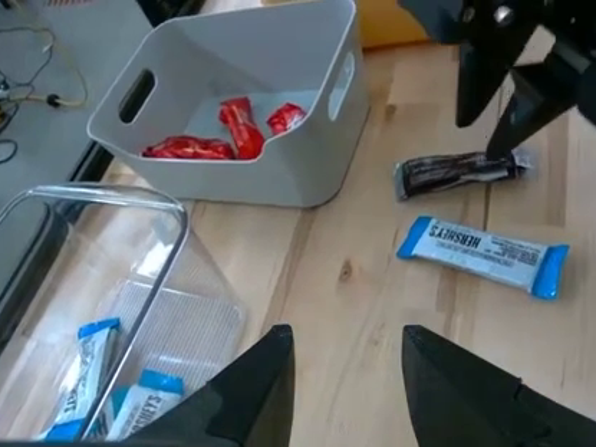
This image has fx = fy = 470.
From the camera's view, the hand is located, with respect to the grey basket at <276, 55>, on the right.
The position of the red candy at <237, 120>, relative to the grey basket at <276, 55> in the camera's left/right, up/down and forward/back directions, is 31 millimeters left, 58 millimeters down and 11 millimeters back.
